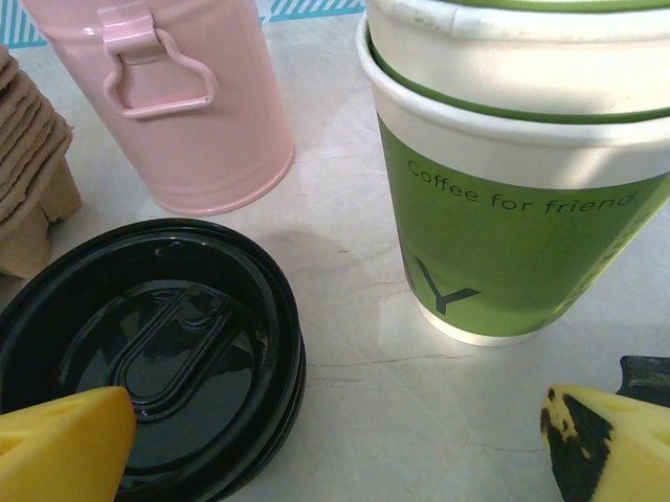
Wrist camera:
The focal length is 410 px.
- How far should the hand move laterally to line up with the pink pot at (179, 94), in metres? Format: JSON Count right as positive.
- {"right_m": -0.064}
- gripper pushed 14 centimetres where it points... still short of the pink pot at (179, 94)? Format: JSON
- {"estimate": false}
